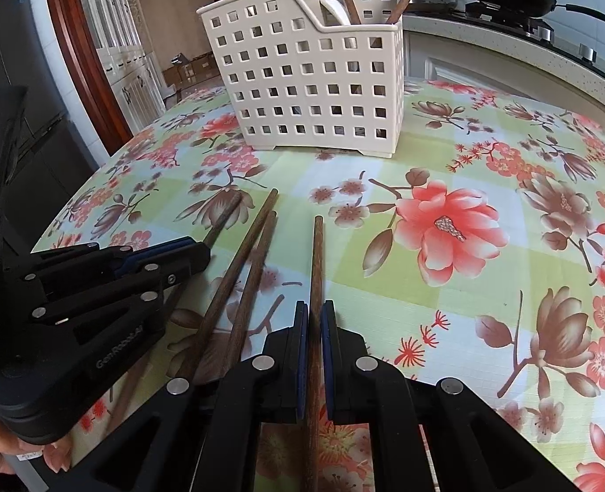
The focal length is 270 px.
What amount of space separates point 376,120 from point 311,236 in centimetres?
10.1

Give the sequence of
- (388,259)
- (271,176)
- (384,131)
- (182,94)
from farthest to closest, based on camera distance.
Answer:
(182,94) → (271,176) → (384,131) → (388,259)

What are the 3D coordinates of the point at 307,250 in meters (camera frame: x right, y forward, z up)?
(0.003, 0.162, -0.003)

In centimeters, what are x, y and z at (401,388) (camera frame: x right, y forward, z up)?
(2.7, 6.5, -4.0)

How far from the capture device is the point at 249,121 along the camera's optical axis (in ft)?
0.736

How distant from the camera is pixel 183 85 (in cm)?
394.7

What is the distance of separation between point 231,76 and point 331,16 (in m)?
0.101

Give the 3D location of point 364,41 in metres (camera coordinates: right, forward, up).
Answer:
(0.038, 0.135, 0.131)

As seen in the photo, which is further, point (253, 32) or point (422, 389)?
point (253, 32)

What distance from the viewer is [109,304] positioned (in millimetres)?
85

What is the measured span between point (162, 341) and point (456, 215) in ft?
0.652

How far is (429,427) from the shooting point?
6.2cm

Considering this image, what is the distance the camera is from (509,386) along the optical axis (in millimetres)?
87

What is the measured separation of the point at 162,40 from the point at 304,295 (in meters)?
5.999

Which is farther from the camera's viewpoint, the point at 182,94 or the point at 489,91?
the point at 182,94

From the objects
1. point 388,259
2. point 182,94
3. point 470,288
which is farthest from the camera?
point 182,94

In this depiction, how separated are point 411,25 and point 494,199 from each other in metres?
0.570

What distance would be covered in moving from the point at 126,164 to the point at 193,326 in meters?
0.315

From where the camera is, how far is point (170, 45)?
382.0cm

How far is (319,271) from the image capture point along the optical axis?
146 millimetres

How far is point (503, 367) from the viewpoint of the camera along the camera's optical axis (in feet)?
0.307

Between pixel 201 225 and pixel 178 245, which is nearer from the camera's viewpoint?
pixel 178 245

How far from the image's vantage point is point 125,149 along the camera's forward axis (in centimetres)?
37.9
